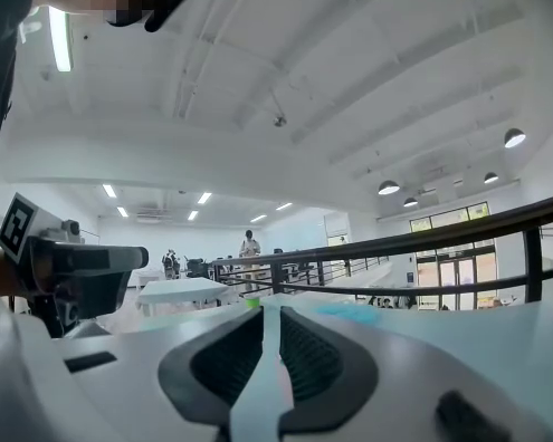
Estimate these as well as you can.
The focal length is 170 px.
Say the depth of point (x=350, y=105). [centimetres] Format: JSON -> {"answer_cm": 291.0}
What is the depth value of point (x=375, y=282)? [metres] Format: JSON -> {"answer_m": 5.813}
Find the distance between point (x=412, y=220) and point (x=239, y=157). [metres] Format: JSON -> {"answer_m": 6.861}
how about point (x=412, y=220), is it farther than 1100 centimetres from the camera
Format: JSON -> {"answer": false}
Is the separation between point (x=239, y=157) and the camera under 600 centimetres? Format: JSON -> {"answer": true}
